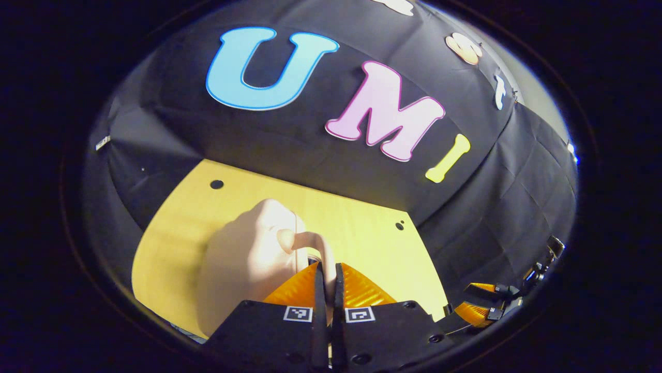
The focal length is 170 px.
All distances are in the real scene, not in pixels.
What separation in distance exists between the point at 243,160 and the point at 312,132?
29.4 cm

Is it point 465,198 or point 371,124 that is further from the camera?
point 465,198

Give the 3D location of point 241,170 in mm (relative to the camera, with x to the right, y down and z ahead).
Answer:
(-396, -96, 631)

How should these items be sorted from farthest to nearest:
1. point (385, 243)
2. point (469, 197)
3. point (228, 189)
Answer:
point (469, 197) > point (385, 243) > point (228, 189)

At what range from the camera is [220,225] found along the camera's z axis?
41.4cm

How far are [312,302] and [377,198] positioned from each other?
751mm

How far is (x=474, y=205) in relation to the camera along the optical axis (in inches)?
30.60

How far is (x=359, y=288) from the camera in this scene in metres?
0.089

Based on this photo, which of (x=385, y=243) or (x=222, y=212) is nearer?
(x=222, y=212)

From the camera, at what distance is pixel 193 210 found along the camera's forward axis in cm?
39.2

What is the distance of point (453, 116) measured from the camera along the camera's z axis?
0.475m

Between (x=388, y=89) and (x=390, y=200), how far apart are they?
0.588 metres

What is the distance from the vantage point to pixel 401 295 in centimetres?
45.8

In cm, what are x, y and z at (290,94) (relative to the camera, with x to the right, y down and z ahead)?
(-11.6, -29.1, 36.6)

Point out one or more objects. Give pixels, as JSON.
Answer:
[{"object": "pink suitcase lid", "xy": [248, 259]}]

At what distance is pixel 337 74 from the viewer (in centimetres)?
35.0

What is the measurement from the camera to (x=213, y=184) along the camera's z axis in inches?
20.05

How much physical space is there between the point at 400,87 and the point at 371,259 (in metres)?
0.671
